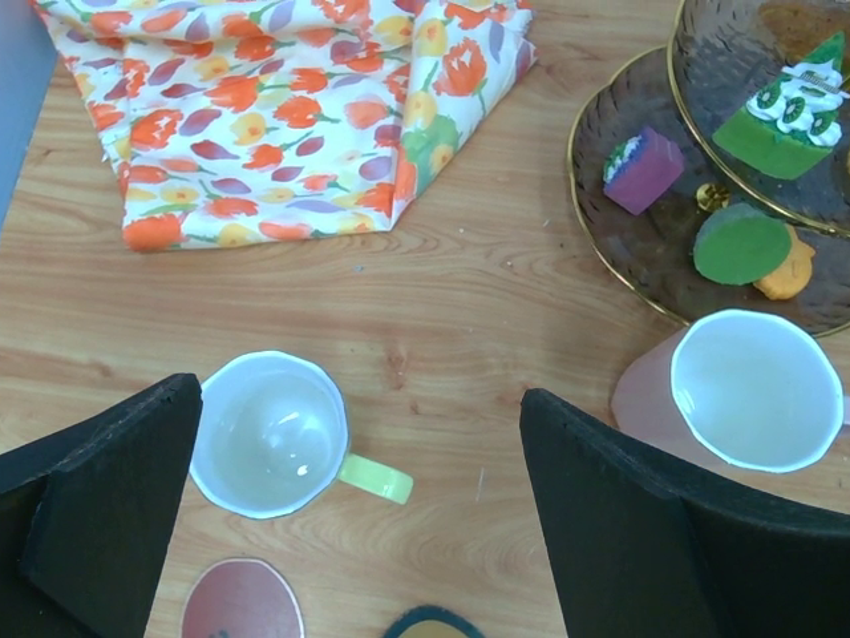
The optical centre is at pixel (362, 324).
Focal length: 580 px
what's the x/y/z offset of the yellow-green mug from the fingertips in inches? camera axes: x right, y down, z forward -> (-2.3, 2.7, 9.2)
